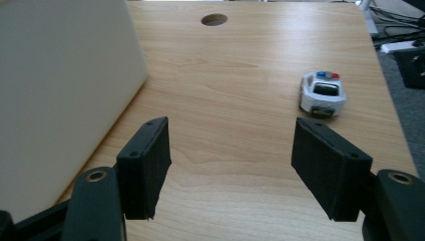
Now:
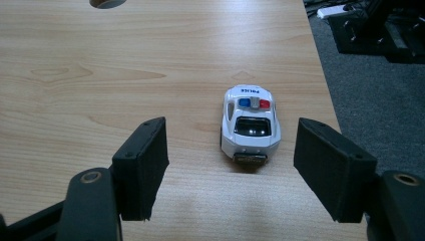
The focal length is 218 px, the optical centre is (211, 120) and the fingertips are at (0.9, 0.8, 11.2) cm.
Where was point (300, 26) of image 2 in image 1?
[362, 41]
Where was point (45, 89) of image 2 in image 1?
[178, 69]
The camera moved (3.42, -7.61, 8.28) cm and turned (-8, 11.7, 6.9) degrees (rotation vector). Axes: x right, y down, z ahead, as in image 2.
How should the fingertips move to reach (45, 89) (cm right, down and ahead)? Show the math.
In image 1: (178, 69)
Lens distortion: small
Corrected for the turn = (178, 69) rotated by (8, -11.7, -6.9) degrees = (119, 39)
Parallax in x = 119 - 45 = 74 px
Pixels from centre = 119 - 211 = -92 px
Depth = (focal length × move right - pixels from centre × move ahead) / parallax = (218 × 3.42 - (-92) × 8.28) / 74 = (745.56 - (-761.76)) / 74 = 1507.32 / 74 = 20.4 cm
Right of the camera ≈ -15.7 cm
Down from the camera ≈ -2.9 cm
Offset = (right, down, depth) - fingertips = (-15.7, -2.9, 20.4) - (0.9, 0.8, 11.2) = (-16.6, -3.7, 9.2) cm
Between the fingers? no
